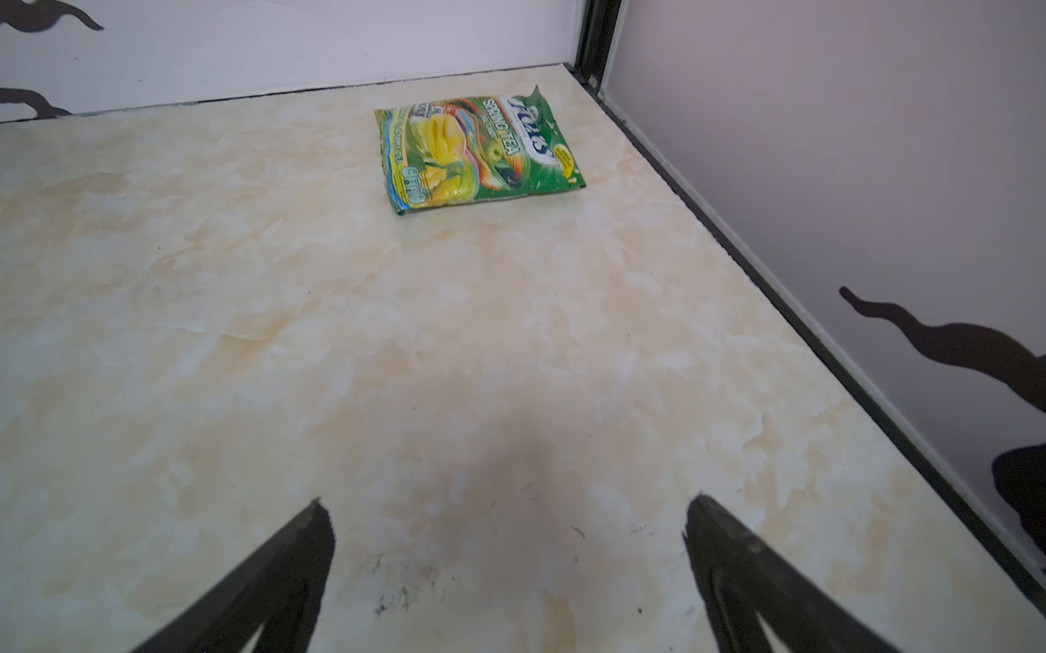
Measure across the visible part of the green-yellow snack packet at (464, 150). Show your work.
Physical size ≈ 14.8 cm
Edge pixels: (381, 162), (563, 137)
Size in the image = √((563 − 381)² + (162 − 137)²) = 184 px
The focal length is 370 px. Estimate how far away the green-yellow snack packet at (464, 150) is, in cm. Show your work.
Depth = focal length × physical size / size in the image = 370 × 14.8 / 184 = 29.8 cm
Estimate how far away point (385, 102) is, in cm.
36.3
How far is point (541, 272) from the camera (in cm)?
25.3
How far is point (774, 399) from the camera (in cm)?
21.0
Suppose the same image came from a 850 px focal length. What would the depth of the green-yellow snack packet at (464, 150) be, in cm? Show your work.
Depth = focal length × physical size / size in the image = 850 × 14.8 / 184 = 68.4 cm
